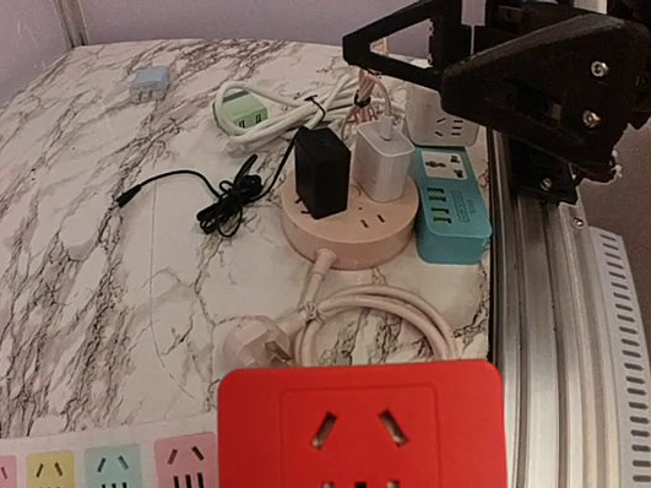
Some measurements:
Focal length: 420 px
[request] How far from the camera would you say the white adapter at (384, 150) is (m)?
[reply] Roughly 0.256 m.
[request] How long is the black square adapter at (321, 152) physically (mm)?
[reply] Best guess, 60 mm.
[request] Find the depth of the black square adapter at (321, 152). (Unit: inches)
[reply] Around 9.5 in.
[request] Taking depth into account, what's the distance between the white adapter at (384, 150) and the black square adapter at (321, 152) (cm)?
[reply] Around 4.2 cm, point to point.
